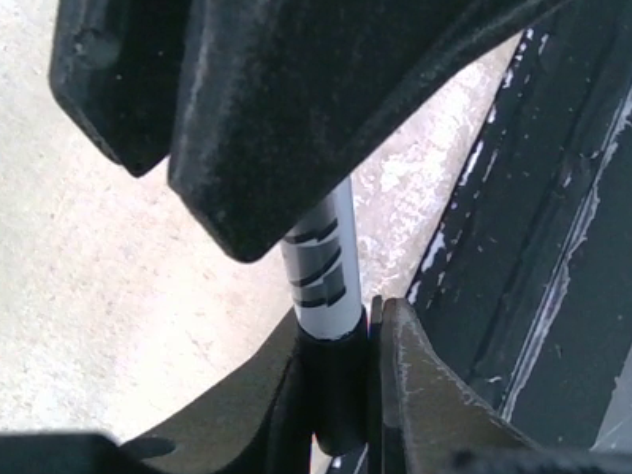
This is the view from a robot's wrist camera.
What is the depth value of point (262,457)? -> around 2.7 inches
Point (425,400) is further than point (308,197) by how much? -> around 1.1 inches
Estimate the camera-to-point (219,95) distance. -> around 2.0 inches
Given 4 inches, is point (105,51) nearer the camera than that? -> yes
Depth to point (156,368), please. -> around 10.9 inches
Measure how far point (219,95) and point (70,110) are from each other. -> around 0.8 inches
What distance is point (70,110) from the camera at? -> around 2.6 inches
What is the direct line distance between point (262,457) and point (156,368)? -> around 8.6 inches
